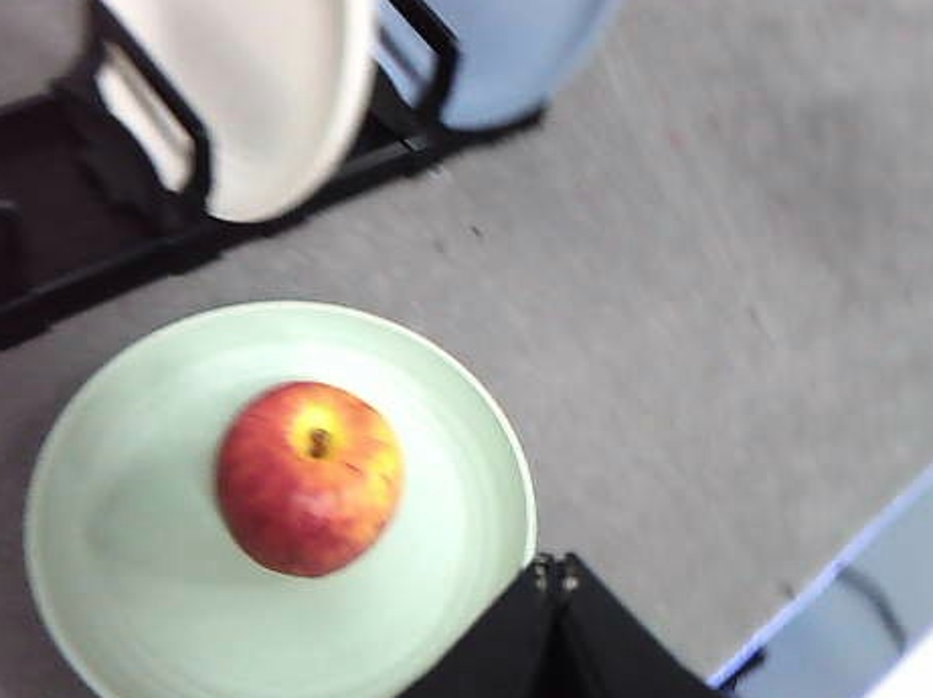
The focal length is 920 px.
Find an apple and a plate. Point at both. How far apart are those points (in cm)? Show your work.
Apple: pixel (308, 460), depth: about 34.5 cm
Plate: pixel (237, 660), depth: about 36.4 cm
Difference in the image plane: about 8.6 cm
Depth difference = 36.4 - 34.5 = 1.9 cm
Straight-line distance = sqrt(difference in the image plane^2 + depth difference^2) = sqrt(8.6^2 + 1.9^2) = 8.8 cm
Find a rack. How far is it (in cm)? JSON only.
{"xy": [61, 235], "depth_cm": 43.4}
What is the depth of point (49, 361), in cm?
41.1
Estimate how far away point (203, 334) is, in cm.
40.9
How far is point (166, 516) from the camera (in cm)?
38.4
